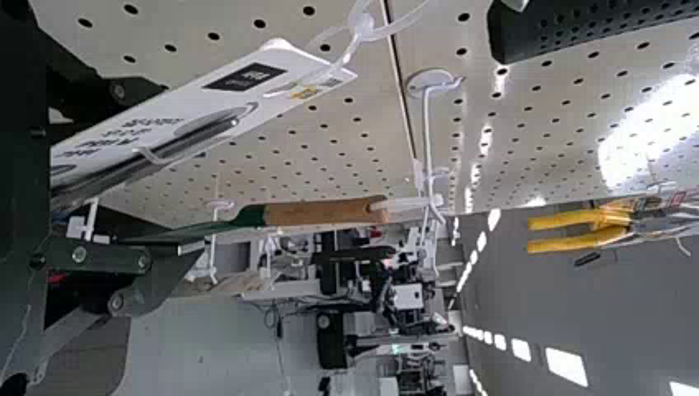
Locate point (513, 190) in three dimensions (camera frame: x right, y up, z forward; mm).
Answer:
(238, 9, 518)

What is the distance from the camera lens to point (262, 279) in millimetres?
578

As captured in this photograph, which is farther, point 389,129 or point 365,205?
point 389,129

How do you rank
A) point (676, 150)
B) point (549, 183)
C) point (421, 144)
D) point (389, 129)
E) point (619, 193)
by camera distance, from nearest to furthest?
point (389, 129)
point (421, 144)
point (676, 150)
point (549, 183)
point (619, 193)

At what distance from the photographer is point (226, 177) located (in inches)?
15.51

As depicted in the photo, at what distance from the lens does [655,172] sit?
1.573 ft

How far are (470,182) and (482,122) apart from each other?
0.159 metres

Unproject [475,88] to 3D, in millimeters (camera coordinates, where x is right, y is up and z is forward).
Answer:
(95, 82, 269)

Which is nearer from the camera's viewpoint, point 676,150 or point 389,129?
point 389,129

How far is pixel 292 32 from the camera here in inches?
8.07

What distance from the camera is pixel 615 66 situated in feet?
0.845

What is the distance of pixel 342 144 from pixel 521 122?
0.545ft

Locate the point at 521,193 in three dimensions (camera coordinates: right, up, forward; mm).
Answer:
(257, 4, 533)

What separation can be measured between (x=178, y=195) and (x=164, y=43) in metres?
0.267

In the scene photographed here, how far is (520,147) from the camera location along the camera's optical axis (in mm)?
375

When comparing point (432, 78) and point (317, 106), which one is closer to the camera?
point (432, 78)

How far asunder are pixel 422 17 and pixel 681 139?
36.8cm

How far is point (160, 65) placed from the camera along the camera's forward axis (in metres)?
0.222

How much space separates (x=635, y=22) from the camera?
106 millimetres

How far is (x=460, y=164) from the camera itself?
408mm

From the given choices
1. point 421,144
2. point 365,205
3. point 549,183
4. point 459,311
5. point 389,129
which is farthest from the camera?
point 459,311

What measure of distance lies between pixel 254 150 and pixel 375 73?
0.150 m

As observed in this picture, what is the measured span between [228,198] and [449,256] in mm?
2605
